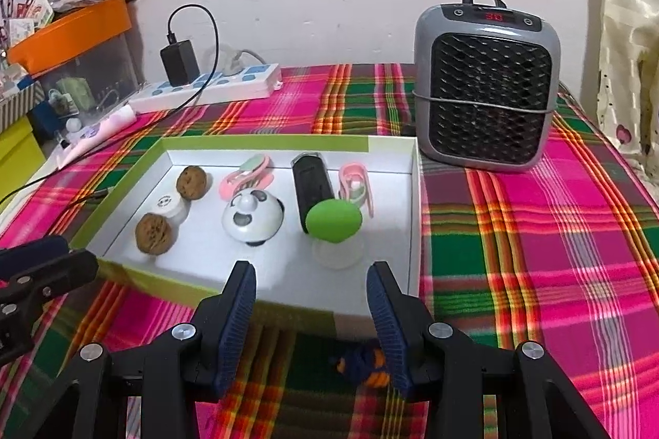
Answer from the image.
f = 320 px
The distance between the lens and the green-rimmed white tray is 266 millimeters.
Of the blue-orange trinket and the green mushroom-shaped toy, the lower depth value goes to the blue-orange trinket.
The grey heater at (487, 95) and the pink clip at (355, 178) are 117 millimeters apart.
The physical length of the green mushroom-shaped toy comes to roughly 44 millimeters.
